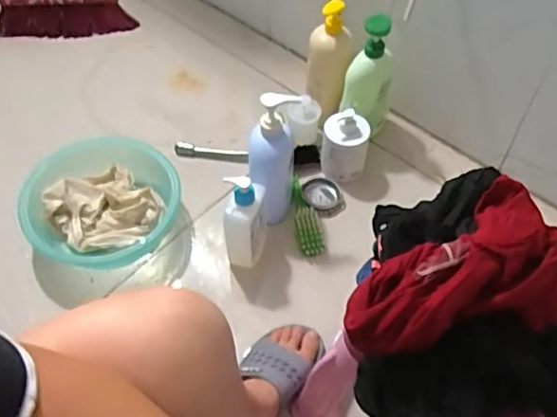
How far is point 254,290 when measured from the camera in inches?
40.52

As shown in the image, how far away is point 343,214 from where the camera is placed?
1.101 metres

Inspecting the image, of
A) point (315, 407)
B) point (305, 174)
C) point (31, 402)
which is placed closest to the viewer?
point (31, 402)

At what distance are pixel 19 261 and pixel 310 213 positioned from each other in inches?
24.99

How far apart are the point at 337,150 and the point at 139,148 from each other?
0.363 meters

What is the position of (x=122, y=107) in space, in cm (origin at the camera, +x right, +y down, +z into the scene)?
(-33.6, -21.8, 125.6)

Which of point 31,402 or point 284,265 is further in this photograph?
point 284,265

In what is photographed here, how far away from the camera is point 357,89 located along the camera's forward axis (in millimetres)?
1066

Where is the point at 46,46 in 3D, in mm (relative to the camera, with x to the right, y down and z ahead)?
(-537, -374, 1354)

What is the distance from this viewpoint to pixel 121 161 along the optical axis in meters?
1.066

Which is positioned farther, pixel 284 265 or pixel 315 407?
pixel 284 265

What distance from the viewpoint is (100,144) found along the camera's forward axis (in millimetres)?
1056

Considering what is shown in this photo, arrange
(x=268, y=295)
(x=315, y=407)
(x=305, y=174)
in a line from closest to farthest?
(x=315, y=407) → (x=268, y=295) → (x=305, y=174)

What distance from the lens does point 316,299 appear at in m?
1.003

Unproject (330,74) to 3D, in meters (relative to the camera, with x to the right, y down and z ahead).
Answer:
(0.102, -0.262, 1.112)

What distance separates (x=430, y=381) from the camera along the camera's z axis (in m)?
0.480

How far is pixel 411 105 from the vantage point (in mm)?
1158

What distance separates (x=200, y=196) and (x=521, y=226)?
75.9 centimetres

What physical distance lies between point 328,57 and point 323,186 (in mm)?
246

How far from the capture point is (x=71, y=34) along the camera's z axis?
4.549 feet

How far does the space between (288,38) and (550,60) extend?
766 millimetres

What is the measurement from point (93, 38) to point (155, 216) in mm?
570
